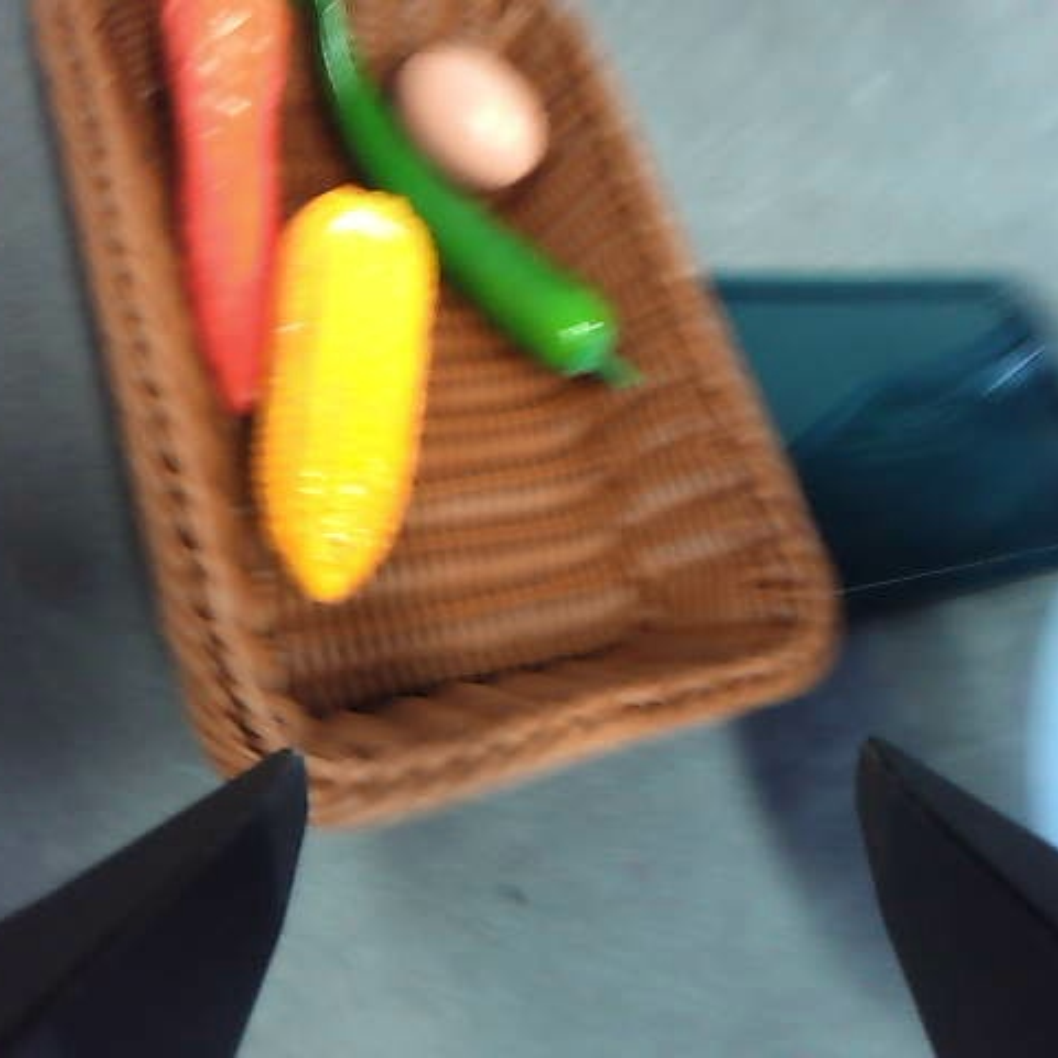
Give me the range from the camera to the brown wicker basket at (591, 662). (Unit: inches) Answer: 13.1 inches.
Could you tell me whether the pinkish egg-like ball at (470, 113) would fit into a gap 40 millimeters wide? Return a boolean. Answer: False
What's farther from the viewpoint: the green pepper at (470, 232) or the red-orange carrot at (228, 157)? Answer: The green pepper.
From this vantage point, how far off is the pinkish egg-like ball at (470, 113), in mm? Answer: 375 millimeters.
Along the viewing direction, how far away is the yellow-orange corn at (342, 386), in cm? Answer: 29.2 centimeters.
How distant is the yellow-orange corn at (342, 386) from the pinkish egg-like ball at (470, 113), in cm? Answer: 14.4 centimeters.
